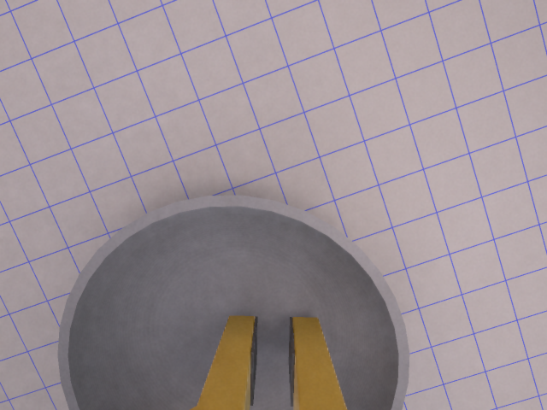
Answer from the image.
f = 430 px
The bowl @ column 213, row 273 — depth? Use centimeters.
14.1

What depth does the camera see pixel column 126, row 360 at? Use centimeters.
14.0

What depth would a depth sensor at the camera report for pixel column 427, row 41? Use centimeters.
13.0

Looking at this photo, what's the depth of pixel column 511, row 32? Use centimeters.
12.9

distance camera pixel column 151, row 16
Use centimeters.
13.1

the depth at pixel column 241, row 289? Use centimeters.
14.1

the depth at pixel column 418, row 221? Use centimeters.
14.0

